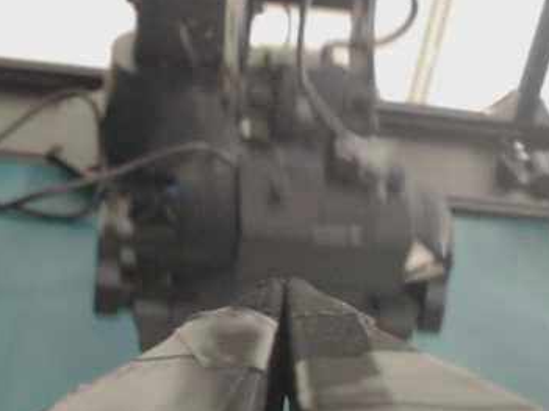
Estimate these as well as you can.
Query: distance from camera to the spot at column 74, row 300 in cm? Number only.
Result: 62.5
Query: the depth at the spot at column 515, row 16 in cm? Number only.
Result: 133.0
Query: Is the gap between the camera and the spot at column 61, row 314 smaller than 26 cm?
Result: no
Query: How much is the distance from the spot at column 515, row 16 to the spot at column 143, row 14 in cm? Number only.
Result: 77.1
